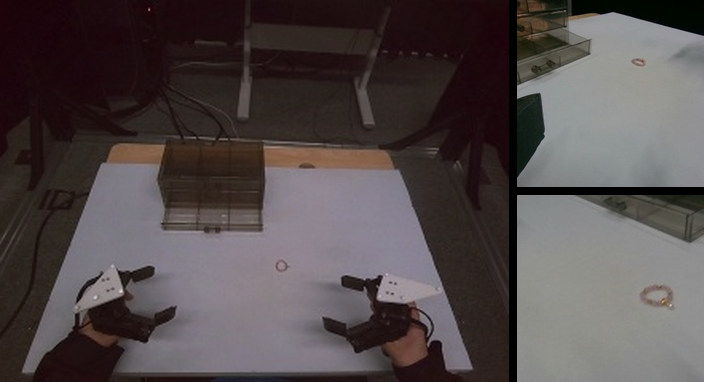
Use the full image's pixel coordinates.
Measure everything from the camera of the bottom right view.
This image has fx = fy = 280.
estimated depth of the point at column 576, row 336	22.0cm
farther target (the point at column 610, row 343, the point at column 606, row 237)	The point at column 606, row 237
the point at column 630, row 240 camera distance	33.1cm
